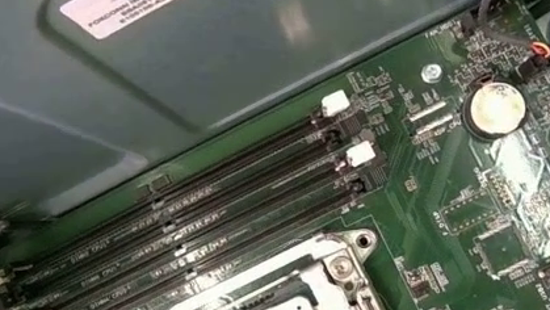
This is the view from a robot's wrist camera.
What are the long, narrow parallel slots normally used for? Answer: Holding computer memory modules
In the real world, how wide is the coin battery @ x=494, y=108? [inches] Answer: approximately 0.9in
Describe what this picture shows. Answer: A green computer circuit board with a row of dark parallel slots, white latches, a metal bracket at the bottom and a grey metal panel along the top left.
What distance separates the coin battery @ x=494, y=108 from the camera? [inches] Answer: approximately 7.6in
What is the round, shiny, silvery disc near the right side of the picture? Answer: It looks like a coin battery.
